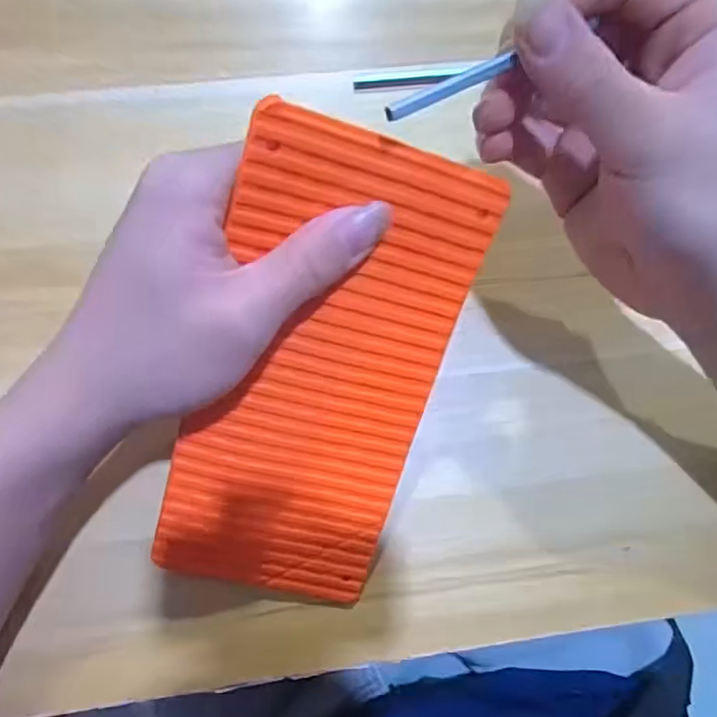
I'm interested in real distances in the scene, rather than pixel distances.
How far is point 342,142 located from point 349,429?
0.111 meters

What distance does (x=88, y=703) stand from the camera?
0.764ft

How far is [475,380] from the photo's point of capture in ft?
0.901

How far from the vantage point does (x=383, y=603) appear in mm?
260

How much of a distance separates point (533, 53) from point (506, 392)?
146 mm

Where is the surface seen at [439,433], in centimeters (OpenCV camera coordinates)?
(4.0, 3.8, 27.4)

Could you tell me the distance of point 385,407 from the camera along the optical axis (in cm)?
23.6

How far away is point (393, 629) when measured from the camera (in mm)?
258

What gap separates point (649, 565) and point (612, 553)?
0.066ft

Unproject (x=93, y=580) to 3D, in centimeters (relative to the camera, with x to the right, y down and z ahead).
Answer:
(-12.4, 10.4, 24.4)

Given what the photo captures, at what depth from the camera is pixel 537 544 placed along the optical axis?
0.274 meters

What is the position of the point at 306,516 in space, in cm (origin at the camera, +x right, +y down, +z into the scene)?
(-2.4, 7.1, 24.2)

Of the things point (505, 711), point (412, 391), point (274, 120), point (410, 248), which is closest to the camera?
point (274, 120)

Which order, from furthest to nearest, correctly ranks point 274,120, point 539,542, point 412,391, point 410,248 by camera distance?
point 539,542 → point 412,391 → point 410,248 → point 274,120

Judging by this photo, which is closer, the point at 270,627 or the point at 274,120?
the point at 274,120

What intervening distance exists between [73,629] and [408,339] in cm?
20.1

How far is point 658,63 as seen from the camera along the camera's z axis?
205 millimetres

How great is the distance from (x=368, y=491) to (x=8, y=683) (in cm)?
18.6

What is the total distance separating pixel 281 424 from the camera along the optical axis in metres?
0.228

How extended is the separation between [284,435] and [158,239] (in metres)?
0.092

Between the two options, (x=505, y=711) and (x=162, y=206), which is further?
(x=505, y=711)

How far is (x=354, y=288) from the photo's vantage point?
0.706 feet

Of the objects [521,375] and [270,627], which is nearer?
[270,627]
